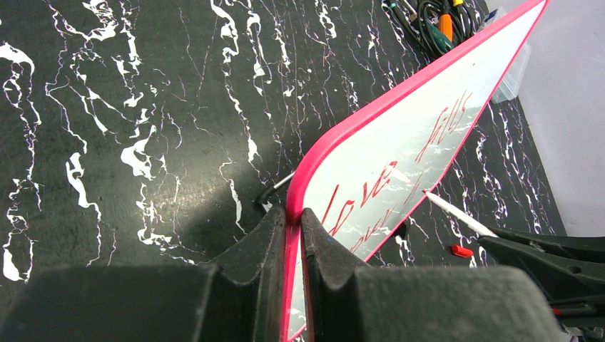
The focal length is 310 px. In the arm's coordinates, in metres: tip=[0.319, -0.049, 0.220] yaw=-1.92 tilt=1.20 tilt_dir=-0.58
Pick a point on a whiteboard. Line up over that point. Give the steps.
Whiteboard: pixel (381, 158)
Going straight down, the gripper lands at: (198, 235)
Offset right in the picture ≈ 0.061 m
Offset up in the picture ≈ 0.036 m
Picture right, in the arm's axes = (cos(yaw), sin(yaw)) = (cos(-1.92), sin(-1.92)) = (-0.342, -0.940)
Picture up, in the arm's axes = (-sin(yaw), cos(yaw)) = (0.940, -0.342)
Move = offset right × picture right + offset up × picture up = 0.061 × (-0.342, -0.940) + 0.036 × (0.940, -0.342) = (0.013, -0.070) m
Target = tip + move = (0.319, -0.049) + (0.013, -0.070) = (0.332, -0.119) m
Distance to move = √(0.013² + (-0.070)²) = 0.071 m
Already lined up (within 0.02 m)? 0.071 ≥ 0.02, so no
